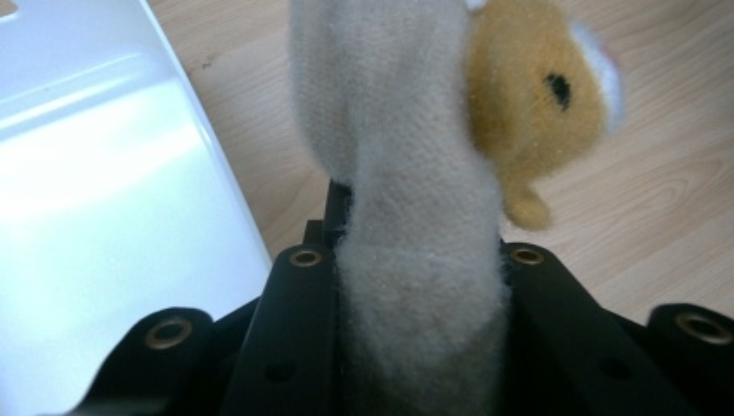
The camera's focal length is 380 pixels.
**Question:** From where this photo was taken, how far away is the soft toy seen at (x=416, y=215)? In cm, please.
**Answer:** 7

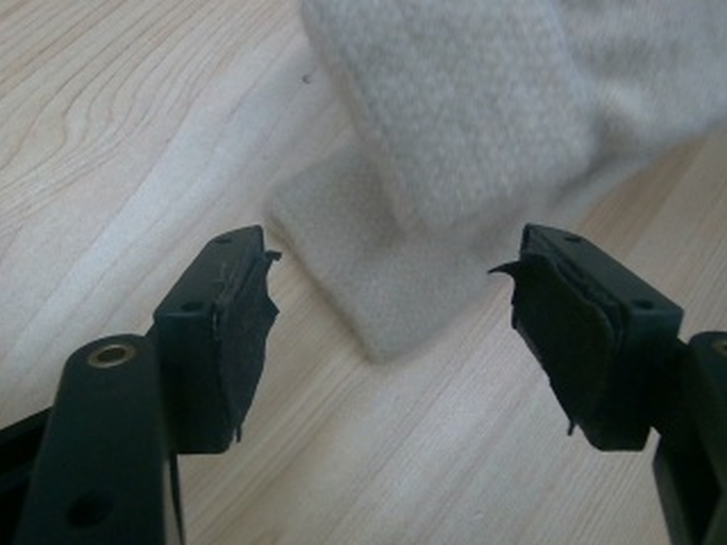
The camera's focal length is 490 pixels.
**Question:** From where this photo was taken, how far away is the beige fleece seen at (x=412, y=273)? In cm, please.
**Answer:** 19

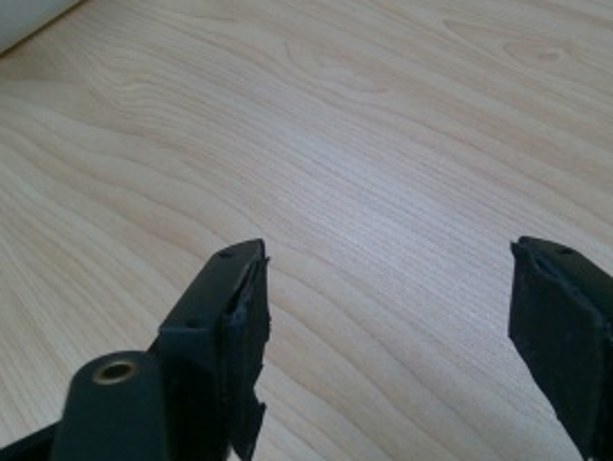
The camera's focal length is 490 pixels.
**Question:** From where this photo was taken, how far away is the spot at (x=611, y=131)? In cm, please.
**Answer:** 21

